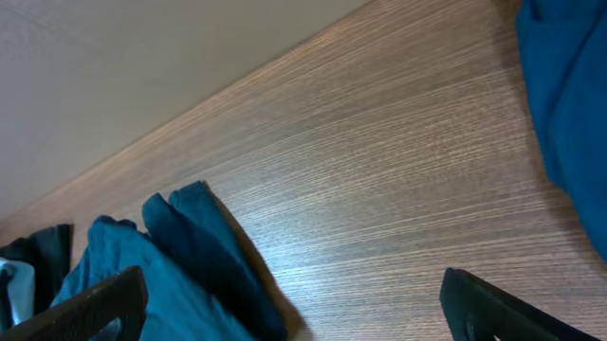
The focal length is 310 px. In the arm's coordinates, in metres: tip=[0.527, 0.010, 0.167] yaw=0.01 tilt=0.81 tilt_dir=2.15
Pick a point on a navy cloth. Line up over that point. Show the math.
Navy cloth: pixel (561, 25)
Spot straight below the gripper: (409, 257)
Offset right in the image ≈ 0.112 m
Offset up in the image ≈ 0.150 m
Image right, in the arm's axes = (cos(yaw), sin(yaw)) = (cos(0.01), sin(0.01)) = (1.000, 0.010)
Image up, in the arm's axes = (-sin(yaw), cos(yaw)) = (-0.010, 1.000)
Move = offset right * image right + offset up * image up = 0.112 * (1.000, 0.010) + 0.150 * (-0.010, 1.000) = (0.111, 0.151) m
Goal = tip + move = (0.527, 0.010) + (0.111, 0.151) = (0.638, 0.161) m
Length of the move = sqrt(0.111^2 + 0.151^2) = 0.187 m
Lined up before moving (within 0.02 m)? 0.187 >= 0.02, so no
